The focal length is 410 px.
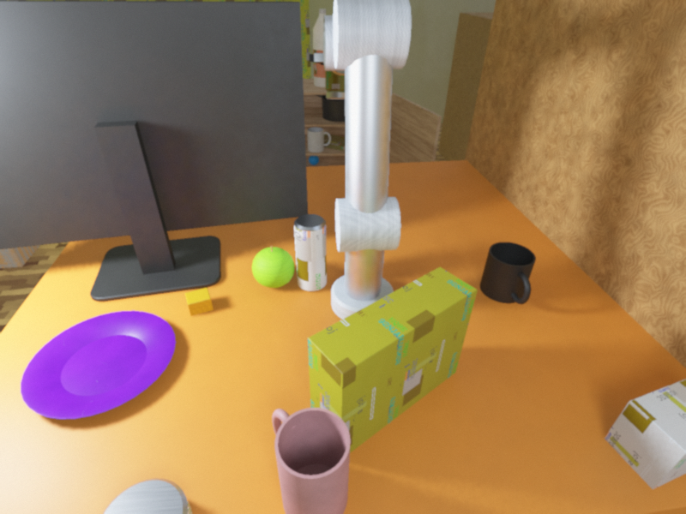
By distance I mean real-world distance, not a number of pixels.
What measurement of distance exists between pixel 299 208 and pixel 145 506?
522 mm

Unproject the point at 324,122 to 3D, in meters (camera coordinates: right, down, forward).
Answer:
(-0.088, -0.642, 1.928)

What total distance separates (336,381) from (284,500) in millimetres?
133

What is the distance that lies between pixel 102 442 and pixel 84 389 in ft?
0.306

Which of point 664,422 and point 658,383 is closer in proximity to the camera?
point 664,422

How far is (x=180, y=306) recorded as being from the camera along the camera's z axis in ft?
2.271

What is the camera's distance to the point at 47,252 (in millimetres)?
2004

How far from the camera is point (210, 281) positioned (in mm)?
733

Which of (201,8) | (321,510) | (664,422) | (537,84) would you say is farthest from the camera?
(537,84)

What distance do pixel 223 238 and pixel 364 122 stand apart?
46.8 cm

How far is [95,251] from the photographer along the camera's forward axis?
32.41 inches

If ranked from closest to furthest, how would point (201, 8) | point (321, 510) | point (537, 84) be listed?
1. point (321, 510)
2. point (201, 8)
3. point (537, 84)

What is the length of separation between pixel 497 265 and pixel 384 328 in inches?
13.02

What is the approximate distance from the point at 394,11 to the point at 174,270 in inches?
22.18

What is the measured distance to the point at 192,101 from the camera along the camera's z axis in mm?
629

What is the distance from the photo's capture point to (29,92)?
1.874 ft

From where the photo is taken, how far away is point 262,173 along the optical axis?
0.722 meters

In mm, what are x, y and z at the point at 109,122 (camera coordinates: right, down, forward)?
(-354, -205, 615)

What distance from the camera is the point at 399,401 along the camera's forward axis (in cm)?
50.4

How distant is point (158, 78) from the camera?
60.1 cm

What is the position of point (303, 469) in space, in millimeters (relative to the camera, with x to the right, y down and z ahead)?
(-45, 242, 464)

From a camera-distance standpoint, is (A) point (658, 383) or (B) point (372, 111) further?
(A) point (658, 383)
